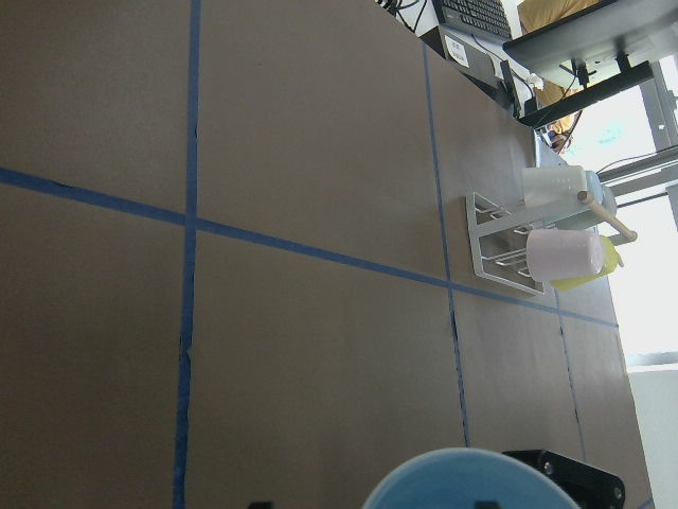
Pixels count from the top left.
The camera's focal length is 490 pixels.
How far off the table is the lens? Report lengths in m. ~0.339m
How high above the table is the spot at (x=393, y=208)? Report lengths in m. ~0.000m
